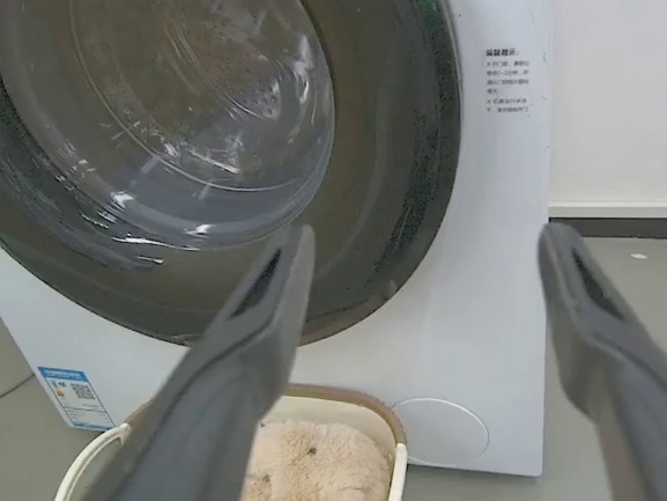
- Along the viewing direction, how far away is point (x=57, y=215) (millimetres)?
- 565 mm
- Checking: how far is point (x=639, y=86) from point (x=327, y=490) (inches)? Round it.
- 28 in
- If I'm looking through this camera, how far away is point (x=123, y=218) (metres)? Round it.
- 0.58 m
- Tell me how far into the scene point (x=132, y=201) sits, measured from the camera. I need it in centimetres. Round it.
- 58 cm
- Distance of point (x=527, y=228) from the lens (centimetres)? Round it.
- 43 cm
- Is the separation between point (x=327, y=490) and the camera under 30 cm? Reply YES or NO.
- NO
